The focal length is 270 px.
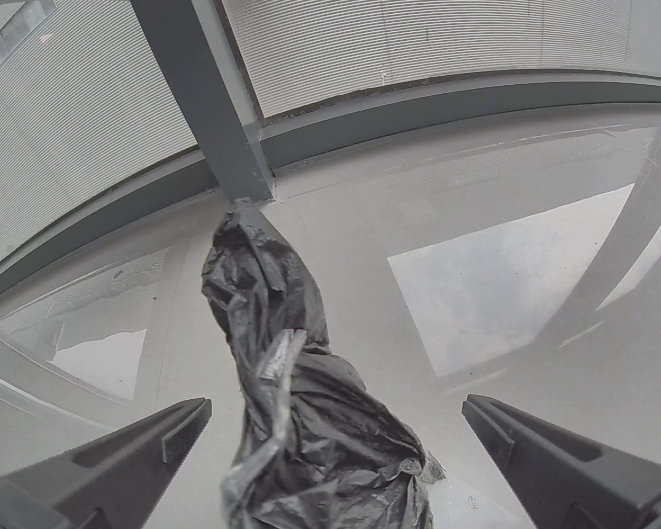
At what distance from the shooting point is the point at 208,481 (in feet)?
0.635

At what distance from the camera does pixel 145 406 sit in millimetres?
237

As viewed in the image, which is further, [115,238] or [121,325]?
[115,238]

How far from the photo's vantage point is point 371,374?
0.215 meters

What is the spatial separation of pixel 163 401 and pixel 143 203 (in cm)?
38.0

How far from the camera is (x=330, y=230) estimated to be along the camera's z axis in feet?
1.081

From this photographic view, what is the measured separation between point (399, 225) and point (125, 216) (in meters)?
0.507

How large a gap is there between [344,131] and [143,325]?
413mm

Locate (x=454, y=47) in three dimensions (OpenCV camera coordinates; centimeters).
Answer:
(26.2, -45.9, 45.9)

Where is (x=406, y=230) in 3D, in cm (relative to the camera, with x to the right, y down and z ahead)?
(8.5, -3.9, 30.2)

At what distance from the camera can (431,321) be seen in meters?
0.229

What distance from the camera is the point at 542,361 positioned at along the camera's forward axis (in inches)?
7.12

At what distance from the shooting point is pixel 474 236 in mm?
274

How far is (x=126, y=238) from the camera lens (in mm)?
446

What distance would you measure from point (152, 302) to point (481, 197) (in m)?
0.448

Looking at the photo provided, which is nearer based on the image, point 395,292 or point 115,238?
point 395,292

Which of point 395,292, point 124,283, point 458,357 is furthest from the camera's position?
point 124,283

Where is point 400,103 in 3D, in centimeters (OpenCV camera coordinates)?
(11.4, -26.2, 40.4)

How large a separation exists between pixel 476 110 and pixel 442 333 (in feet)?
1.368

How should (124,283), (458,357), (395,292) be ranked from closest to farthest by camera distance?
(458,357) < (395,292) < (124,283)

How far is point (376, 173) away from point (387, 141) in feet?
0.292

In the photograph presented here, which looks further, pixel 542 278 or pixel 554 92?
pixel 554 92

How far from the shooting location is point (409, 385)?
21.0cm
